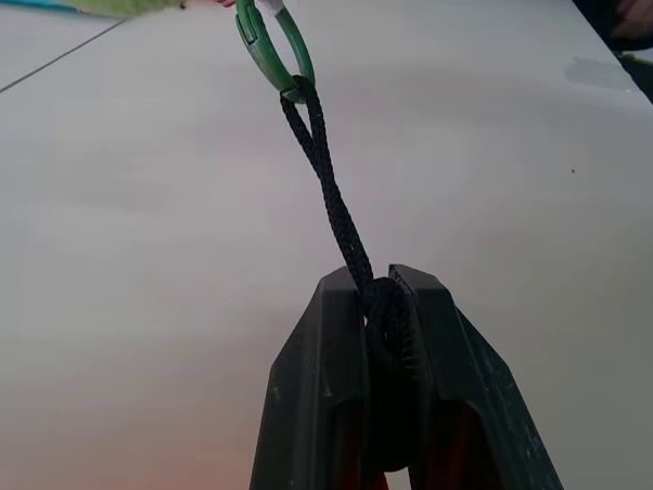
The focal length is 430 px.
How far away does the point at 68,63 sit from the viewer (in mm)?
260

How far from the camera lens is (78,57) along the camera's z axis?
0.268 meters

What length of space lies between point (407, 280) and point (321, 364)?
27mm

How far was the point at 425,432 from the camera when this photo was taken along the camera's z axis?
61mm

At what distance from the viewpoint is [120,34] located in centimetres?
29.9

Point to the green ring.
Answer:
(268,48)

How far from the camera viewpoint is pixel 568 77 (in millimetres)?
324

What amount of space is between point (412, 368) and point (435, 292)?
0.016m

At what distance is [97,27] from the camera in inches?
11.91

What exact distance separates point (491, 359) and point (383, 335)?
1.8 centimetres

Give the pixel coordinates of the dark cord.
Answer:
[332,195]

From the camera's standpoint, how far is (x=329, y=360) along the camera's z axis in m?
0.064

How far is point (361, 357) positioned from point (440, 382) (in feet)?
0.040

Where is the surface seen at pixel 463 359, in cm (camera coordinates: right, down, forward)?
(2.1, 1.7, 6.5)

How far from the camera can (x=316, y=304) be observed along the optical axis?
7.9cm

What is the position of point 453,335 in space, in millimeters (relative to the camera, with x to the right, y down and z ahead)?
(20, 15, 68)
